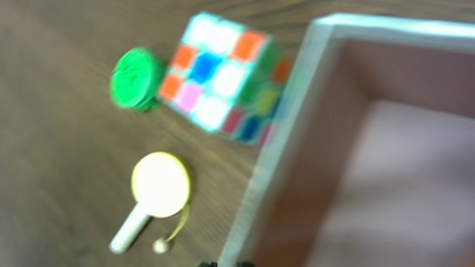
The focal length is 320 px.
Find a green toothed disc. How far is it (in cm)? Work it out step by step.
Position in the image: (137, 75)
Edges: (131, 109), (140, 48)
Size in pixels = √((140 - 131)² + (109 - 48)²) = 62 px
Real size ≈ 5.3 cm
Depth = focal length × real size / size in pixels = 320 × 5.3 / 62 = 27.4 cm
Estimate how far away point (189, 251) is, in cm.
24.3
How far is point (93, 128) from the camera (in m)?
0.338
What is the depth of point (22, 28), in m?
0.492
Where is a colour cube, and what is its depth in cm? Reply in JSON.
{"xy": [225, 80], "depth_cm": 17.2}
